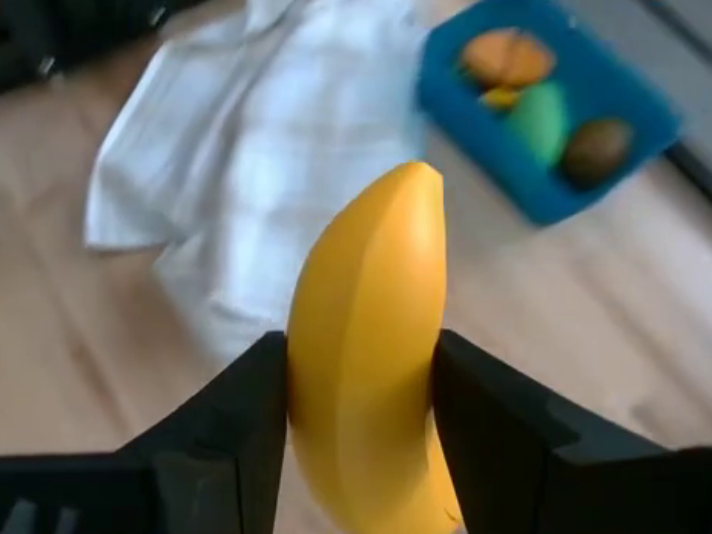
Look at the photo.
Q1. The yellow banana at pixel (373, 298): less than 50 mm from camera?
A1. No.

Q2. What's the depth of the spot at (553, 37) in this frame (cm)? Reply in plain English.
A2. Relative to the camera, the spot at (553, 37) sits at a depth of 44.1 cm.

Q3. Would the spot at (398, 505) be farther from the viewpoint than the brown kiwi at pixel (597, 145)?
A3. No.

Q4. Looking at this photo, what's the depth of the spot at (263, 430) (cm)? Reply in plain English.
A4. The estimated depth of the spot at (263, 430) from the camera is 7.4 cm.

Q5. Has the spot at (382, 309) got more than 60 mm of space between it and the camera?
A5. Yes.

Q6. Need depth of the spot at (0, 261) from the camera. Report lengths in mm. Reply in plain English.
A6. In this image, the depth of the spot at (0, 261) is roughly 370 mm.

